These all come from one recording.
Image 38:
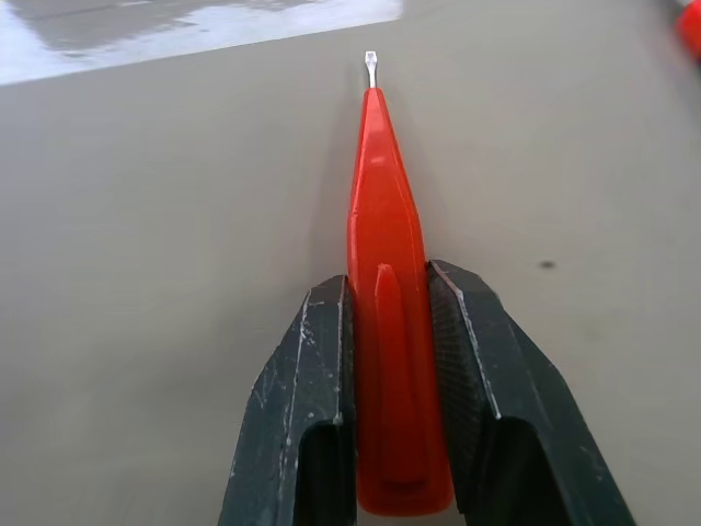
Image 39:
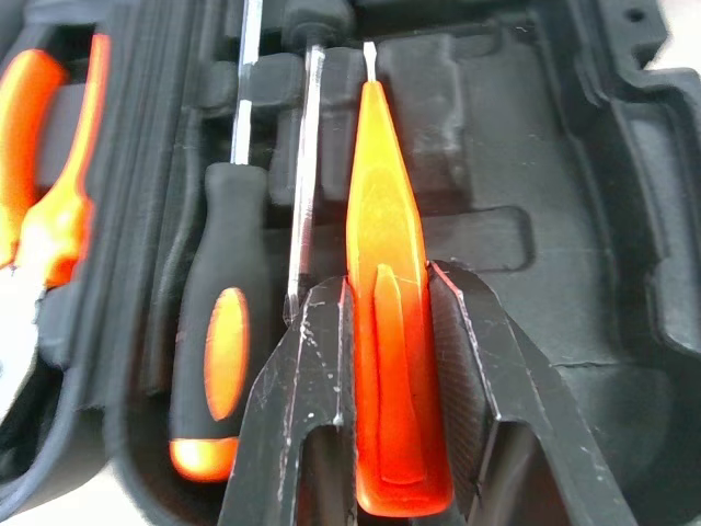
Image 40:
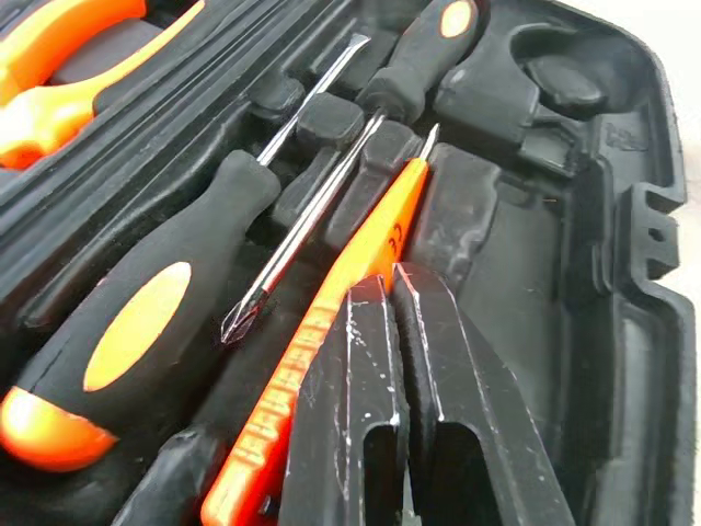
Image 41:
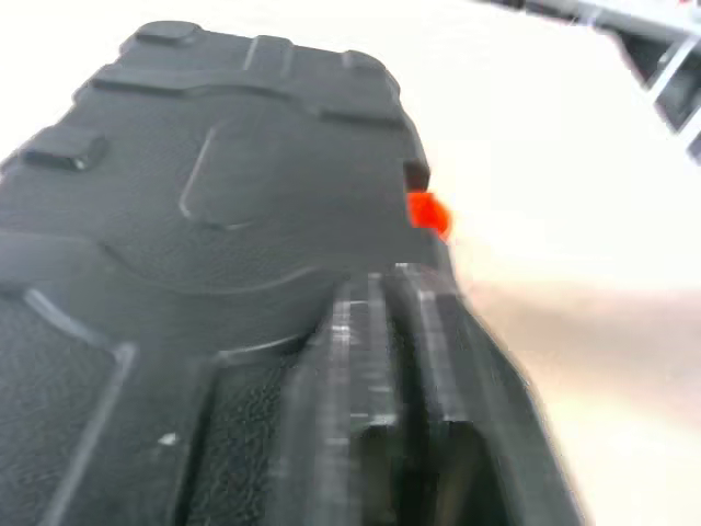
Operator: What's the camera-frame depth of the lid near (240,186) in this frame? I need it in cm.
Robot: 11.8
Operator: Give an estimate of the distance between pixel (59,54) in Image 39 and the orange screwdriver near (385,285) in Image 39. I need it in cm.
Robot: 14.9
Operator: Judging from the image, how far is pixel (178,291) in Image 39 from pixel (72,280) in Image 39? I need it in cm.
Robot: 3.1
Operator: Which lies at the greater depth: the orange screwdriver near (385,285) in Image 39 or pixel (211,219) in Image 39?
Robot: pixel (211,219) in Image 39
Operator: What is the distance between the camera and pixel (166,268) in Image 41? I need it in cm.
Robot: 9.3
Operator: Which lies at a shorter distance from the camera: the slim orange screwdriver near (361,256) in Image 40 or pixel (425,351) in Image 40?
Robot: pixel (425,351) in Image 40
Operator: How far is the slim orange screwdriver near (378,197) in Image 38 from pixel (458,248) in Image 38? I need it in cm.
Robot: 2.6
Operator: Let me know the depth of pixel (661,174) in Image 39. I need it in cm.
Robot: 10.0
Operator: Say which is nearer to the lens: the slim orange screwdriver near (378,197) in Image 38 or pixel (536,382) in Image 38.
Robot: pixel (536,382) in Image 38
